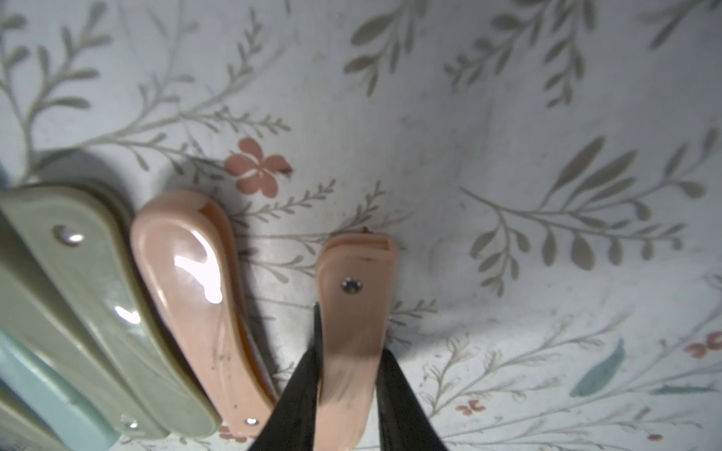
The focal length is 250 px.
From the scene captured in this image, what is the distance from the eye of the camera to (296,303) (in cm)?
8.2

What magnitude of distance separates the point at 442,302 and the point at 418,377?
0.127ft

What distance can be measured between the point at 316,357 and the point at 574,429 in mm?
133

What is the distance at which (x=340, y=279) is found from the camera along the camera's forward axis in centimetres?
7.2

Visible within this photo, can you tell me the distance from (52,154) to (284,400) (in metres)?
0.081

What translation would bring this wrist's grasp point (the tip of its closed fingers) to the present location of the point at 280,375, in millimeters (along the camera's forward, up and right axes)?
(5, -6, -28)

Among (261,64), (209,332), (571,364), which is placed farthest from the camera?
(571,364)

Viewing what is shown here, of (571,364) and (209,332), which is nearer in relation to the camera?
(209,332)

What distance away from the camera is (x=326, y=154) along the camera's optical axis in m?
0.060

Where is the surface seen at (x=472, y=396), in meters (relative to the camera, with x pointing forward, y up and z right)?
(0.108, -0.070, 0.053)

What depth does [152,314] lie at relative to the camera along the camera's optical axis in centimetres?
7.4

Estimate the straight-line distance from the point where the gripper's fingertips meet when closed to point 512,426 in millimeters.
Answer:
90

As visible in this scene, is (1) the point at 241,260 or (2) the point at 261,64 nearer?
(2) the point at 261,64

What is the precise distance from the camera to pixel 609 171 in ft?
0.205

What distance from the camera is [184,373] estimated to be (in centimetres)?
8.5

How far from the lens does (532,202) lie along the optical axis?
0.217ft

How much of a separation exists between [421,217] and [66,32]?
84mm

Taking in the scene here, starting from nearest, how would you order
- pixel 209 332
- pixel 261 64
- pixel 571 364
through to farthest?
pixel 261 64 → pixel 209 332 → pixel 571 364

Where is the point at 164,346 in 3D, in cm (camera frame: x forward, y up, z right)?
(7.8, -3.6, -5.7)

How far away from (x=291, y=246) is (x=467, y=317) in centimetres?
6.3

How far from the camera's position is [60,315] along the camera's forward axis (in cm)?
7.1

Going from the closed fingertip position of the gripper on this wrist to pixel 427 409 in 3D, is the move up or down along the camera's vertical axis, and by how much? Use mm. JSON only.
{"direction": "down", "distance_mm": 28}

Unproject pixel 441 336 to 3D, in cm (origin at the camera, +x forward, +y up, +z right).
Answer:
(9.0, -3.8, 3.3)

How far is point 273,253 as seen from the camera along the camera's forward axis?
2.88 inches

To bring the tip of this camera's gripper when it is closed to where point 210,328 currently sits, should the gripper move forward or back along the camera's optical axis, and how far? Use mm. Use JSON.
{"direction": "back", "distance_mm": 23}

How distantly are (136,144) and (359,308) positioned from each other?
70mm

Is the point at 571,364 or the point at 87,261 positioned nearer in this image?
the point at 87,261
